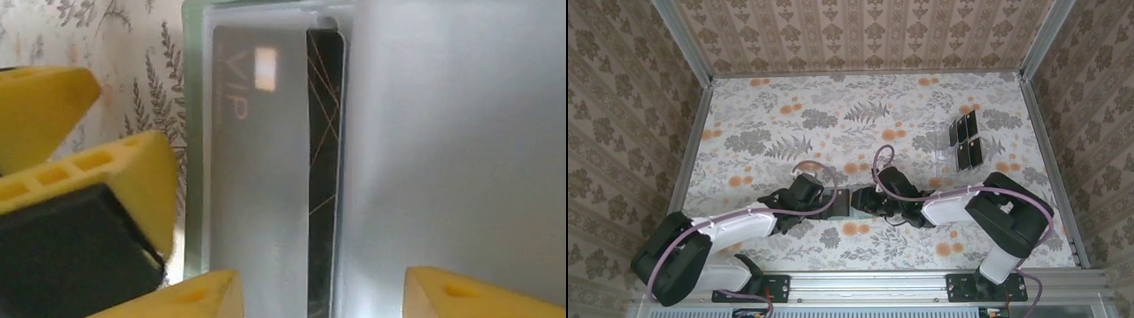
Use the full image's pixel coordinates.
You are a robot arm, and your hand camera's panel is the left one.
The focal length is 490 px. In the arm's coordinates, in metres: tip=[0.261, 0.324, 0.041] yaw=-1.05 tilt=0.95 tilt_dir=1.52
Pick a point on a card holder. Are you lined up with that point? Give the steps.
Card holder: at (516, 116)
Where the gripper would land, going straight down: (385, 270)
Offset right in the picture ≈ 0.030 m
Offset up in the picture ≈ 0.032 m
Picture right, in the arm's axes = (cos(yaw), sin(yaw)) = (cos(-1.05), sin(-1.05)) = (0.498, -0.867)
Picture up, in the arm's axes = (-sin(yaw), cos(yaw)) = (0.867, 0.498)
Move = offset right × picture right + offset up × picture up = 0.030 × (0.498, -0.867) + 0.032 × (0.867, 0.498) = (0.043, -0.010) m
Target = tip + move = (0.261, 0.324) + (0.043, -0.010) = (0.304, 0.314) m
Length of the move = √(0.043² + (-0.010)²) = 0.044 m
Lined up (within 0.02 m)? 0.044 ≥ 0.02, so no
